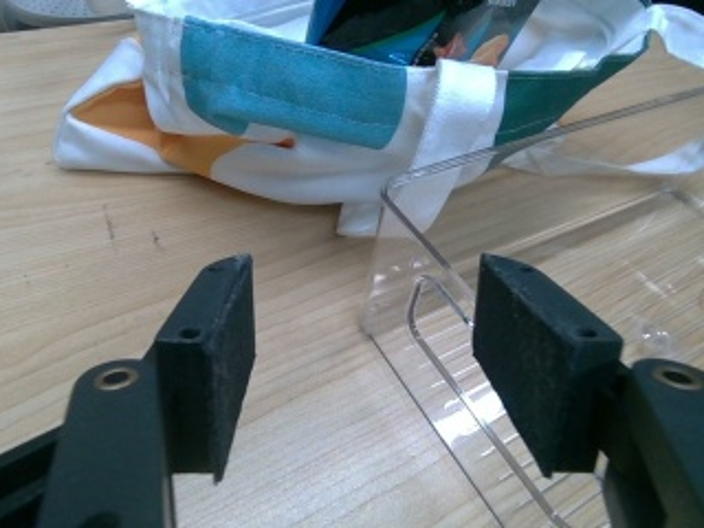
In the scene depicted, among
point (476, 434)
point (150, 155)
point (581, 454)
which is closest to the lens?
point (581, 454)

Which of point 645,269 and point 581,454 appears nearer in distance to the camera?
point 581,454

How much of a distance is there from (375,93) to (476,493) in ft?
0.517

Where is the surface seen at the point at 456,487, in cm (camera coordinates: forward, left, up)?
(18.2, -3.9, -8.4)

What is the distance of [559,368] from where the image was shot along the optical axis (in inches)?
2.99

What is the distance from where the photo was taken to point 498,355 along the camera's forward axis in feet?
0.312

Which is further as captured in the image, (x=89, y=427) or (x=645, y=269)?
(x=645, y=269)

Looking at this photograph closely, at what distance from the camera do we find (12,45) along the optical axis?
37.9cm

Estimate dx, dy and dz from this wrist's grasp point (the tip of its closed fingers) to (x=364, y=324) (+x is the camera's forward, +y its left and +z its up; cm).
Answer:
(11.2, -0.4, -2.1)

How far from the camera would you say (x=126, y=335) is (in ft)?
0.679

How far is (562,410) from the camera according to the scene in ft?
0.249

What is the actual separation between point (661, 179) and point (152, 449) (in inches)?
15.28

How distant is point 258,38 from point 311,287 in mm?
116

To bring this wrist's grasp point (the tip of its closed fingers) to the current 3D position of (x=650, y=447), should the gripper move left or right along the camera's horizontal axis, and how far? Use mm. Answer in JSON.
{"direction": "right", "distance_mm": 36}

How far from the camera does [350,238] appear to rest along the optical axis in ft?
0.879

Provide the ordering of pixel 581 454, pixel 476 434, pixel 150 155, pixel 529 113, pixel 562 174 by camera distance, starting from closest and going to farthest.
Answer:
pixel 581 454 → pixel 476 434 → pixel 529 113 → pixel 150 155 → pixel 562 174

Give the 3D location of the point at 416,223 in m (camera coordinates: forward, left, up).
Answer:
(0.209, -0.028, 0.018)

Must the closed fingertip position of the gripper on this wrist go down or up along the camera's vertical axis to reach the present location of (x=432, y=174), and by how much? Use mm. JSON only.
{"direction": "up", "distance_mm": 43}

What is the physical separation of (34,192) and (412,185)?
0.722 feet

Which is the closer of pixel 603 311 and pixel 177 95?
pixel 177 95

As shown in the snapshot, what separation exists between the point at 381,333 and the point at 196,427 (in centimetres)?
15.9

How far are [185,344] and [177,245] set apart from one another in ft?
0.635

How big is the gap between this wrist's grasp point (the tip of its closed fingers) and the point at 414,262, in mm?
59

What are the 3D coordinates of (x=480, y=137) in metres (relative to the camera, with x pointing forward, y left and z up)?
(0.210, -0.055, 0.054)

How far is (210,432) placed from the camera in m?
0.072

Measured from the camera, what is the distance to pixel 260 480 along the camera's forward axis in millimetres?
174

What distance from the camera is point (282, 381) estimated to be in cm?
20.3
